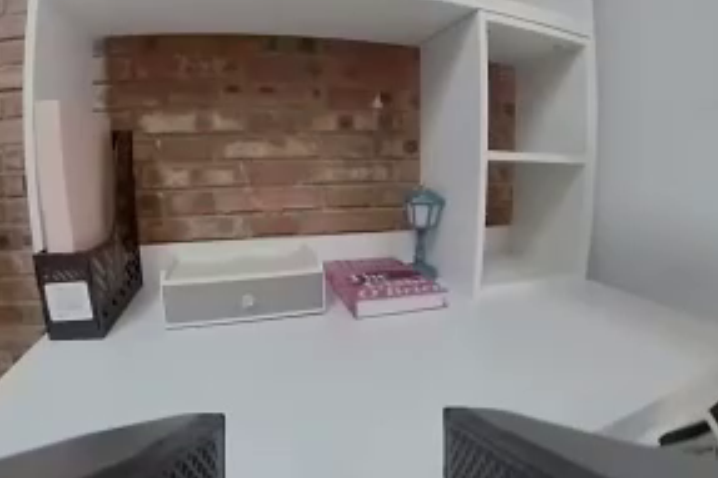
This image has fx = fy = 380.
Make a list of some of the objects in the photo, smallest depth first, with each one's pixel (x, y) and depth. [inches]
white drawer box: [266, 284]; 21.7 in
pink book: [369, 286]; 24.7 in
teal lantern: [424, 208]; 28.7 in

